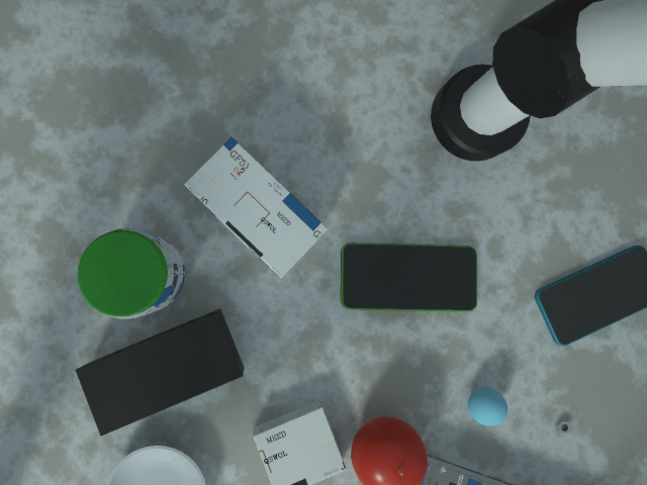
The point at (607, 133) has a depth from the camera of 605 mm.
Measured from the camera, the phone @ (599, 295) is 582 mm away.
Seen from the camera, the point at (109, 265) lies at a depth of 418 mm.
The point at (397, 394) lies at roughly 551 mm from the camera.
